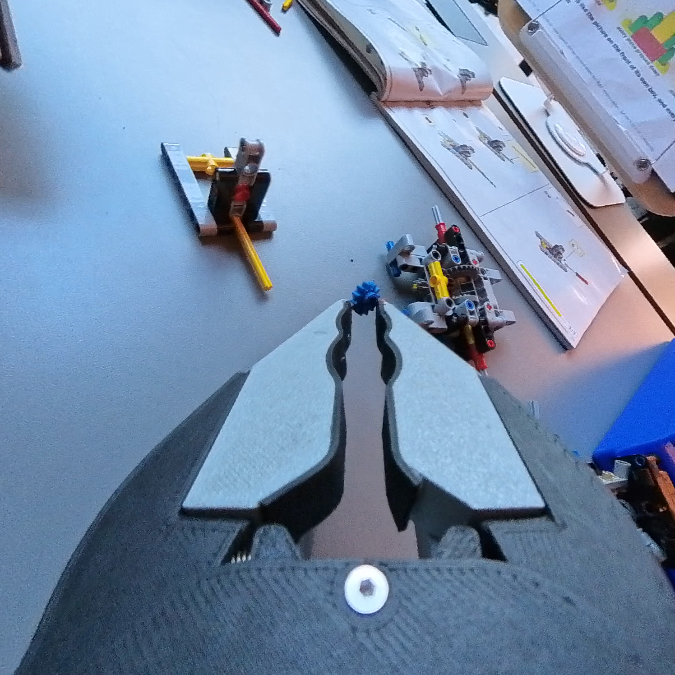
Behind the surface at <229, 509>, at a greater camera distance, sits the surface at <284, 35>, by 0.227 metres.
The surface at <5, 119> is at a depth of 0.165 metres.
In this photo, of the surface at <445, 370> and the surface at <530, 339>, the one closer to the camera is the surface at <445, 370>.
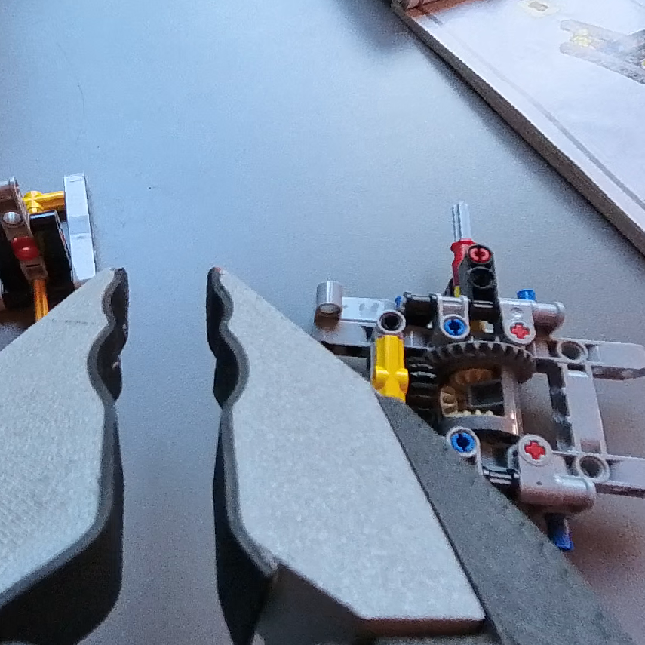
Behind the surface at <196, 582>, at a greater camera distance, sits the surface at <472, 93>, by 0.116 metres.
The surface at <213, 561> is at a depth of 0.157 metres.
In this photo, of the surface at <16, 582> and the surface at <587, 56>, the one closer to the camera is the surface at <16, 582>.
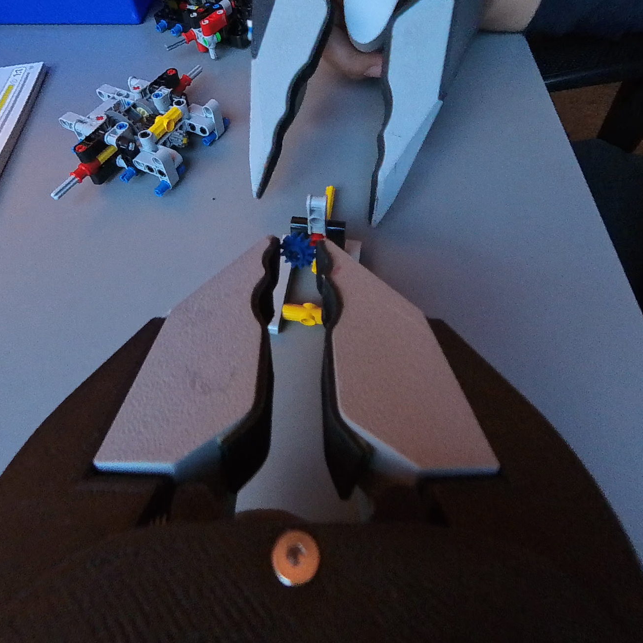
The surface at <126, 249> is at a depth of 0.204 metres.
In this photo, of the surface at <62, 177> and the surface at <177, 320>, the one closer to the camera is the surface at <177, 320>.
